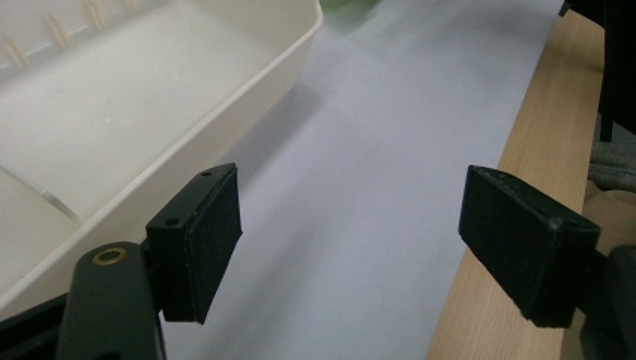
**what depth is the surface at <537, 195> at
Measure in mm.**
80 mm.

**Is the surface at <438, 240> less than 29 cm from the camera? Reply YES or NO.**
YES.

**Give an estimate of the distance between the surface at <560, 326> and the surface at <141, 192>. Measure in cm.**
12.9 cm.

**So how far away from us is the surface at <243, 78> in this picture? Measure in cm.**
21.3 cm.

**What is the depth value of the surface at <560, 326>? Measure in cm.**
7.4 cm.

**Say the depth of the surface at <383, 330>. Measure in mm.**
156 mm.

